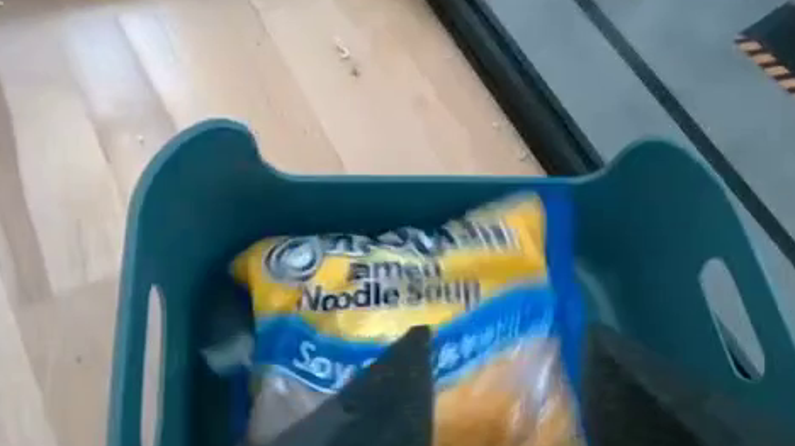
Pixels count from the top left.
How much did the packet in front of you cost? Can't tell from the photo.
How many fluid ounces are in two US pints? 32 fluid ounces
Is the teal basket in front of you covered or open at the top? The teal basket is open at the top.
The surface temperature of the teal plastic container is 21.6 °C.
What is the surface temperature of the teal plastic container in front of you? 21.6 °C
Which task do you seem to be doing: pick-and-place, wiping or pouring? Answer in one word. Pick-and-place
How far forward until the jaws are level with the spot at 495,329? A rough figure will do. ~91 millimeters
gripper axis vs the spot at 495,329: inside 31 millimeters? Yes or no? no
